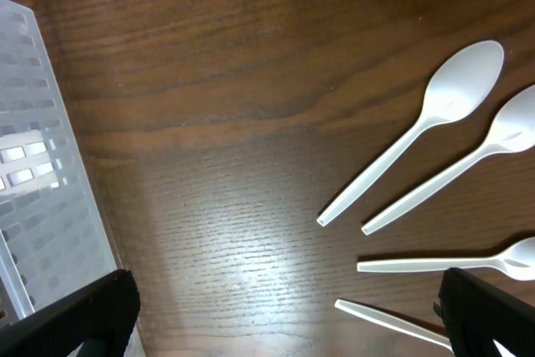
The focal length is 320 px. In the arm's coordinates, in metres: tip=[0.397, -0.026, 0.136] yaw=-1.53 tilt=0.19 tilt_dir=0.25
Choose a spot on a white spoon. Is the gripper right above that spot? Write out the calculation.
White spoon: pixel (462, 82)
Where the gripper would land: (291, 177)
Gap right in the picture ≈ 0.111 m
Gap up in the picture ≈ 0.069 m
Picture right, in the arm's axes = (cos(yaw), sin(yaw)) = (cos(-1.53), sin(-1.53)) = (0.041, -0.999)
Picture up, in the arm's axes = (-sin(yaw), cos(yaw)) = (0.999, 0.041)
Move = gap right × picture right + gap up × picture up = 0.111 × (0.041, -0.999) + 0.069 × (0.999, 0.041) = (0.073, -0.108) m
New position = tip + move = (0.397, -0.026) + (0.073, -0.108) = (0.470, -0.134) m
Length of the move = √(0.073² + (-0.108)²) = 0.130 m
Lined up (within 0.02 m)? 0.130 ≥ 0.02, so no
